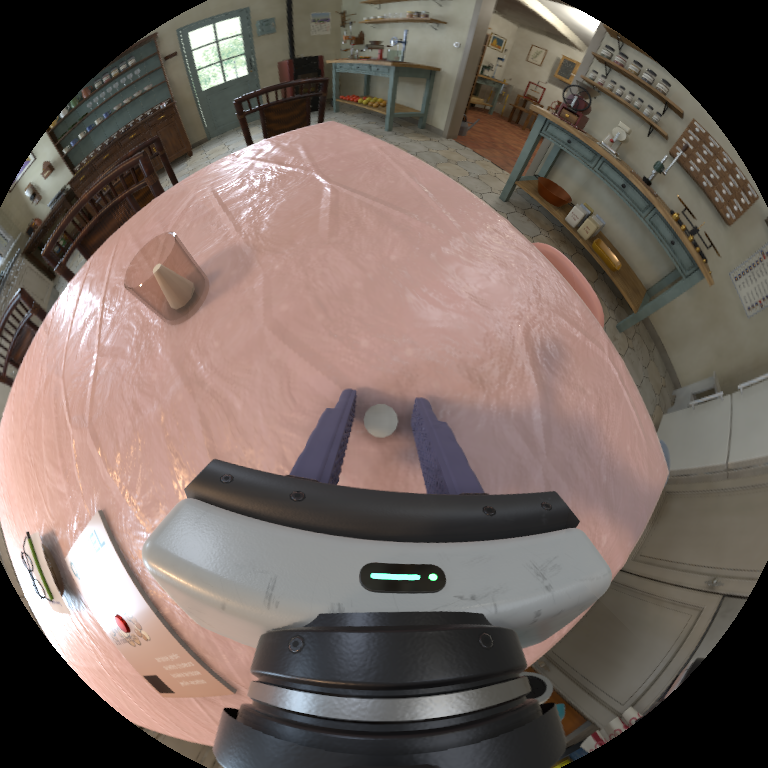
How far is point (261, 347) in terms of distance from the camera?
22.0 cm

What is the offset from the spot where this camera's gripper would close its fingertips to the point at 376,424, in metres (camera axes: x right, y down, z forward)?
(-0.006, 0.014, -0.001)

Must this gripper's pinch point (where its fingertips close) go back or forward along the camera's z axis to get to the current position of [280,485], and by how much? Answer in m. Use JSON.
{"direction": "back", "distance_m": 0.139}

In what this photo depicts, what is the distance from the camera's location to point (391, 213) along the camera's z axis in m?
0.283

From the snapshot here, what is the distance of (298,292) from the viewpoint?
239 millimetres

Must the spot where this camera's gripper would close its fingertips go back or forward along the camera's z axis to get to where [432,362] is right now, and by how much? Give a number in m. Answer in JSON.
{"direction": "forward", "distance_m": 0.021}

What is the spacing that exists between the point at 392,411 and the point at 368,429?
25 mm

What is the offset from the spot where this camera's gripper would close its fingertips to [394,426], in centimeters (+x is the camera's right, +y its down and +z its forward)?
(0.8, 1.6, -0.1)

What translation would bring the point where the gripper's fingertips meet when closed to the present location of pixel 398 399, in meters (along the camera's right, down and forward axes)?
(0.012, -0.006, 0.010)

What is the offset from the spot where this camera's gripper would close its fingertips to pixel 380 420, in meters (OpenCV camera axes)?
(-0.003, 0.011, 0.000)

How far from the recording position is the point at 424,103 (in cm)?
151.0

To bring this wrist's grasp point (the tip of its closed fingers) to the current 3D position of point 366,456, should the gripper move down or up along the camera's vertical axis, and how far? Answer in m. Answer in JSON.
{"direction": "down", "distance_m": 0.040}

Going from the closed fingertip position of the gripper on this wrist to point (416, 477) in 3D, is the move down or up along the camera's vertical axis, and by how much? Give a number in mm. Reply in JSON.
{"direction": "down", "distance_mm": 59}

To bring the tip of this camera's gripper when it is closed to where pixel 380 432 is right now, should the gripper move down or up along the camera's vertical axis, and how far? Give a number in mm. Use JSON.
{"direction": "down", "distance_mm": 21}

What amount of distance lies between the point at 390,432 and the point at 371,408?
0.025m

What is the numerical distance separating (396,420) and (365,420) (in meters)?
0.025

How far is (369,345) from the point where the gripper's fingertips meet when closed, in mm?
59

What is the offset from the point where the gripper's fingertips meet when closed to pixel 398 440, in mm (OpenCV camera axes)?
(12, 28, 0)

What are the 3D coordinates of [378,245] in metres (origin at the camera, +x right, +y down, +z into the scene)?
(-0.006, -0.159, 0.264)

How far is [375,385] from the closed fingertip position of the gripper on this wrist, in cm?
2.2
